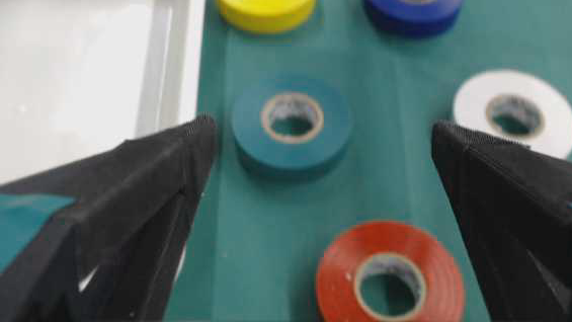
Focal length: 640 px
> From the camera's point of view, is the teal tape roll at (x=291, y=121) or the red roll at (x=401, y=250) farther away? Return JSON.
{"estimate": "teal tape roll"}
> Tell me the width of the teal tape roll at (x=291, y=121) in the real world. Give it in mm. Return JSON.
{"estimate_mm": 71}
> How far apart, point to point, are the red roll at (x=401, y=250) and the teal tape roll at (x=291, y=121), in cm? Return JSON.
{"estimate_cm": 11.4}
